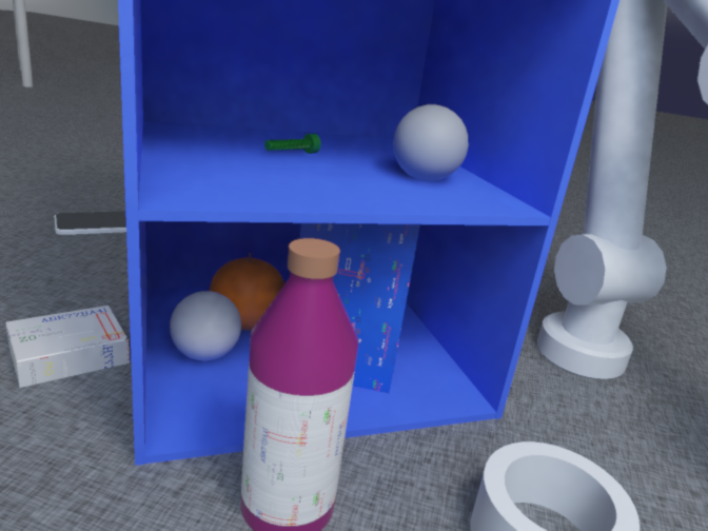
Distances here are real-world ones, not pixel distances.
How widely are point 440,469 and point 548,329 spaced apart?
0.842 ft

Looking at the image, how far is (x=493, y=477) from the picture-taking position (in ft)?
1.29

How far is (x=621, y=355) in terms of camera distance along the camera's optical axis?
0.61m

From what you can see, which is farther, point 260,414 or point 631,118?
point 631,118

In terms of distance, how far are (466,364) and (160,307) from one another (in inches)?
13.49

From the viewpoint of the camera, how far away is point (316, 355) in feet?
1.08

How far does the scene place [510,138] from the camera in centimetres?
50.4

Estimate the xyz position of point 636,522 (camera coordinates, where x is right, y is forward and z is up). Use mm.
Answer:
(189, 372, -171)

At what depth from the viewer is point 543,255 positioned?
468 mm

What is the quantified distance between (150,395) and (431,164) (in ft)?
1.03

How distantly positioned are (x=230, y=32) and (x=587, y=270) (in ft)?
1.48

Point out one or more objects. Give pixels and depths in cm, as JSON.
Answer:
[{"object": "box", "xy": [66, 345], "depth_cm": 51.2}, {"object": "ball", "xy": [205, 326], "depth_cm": 51.5}, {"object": "bottle", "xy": [298, 397], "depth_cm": 33.5}]

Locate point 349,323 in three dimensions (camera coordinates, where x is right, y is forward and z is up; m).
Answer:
(-0.003, 0.351, -0.036)

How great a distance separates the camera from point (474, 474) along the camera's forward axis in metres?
0.46

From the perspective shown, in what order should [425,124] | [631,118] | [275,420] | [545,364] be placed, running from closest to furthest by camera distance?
[275,420] → [425,124] → [631,118] → [545,364]

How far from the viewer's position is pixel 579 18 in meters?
0.42

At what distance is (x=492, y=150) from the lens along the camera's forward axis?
53.1 cm

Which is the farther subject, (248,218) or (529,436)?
(529,436)
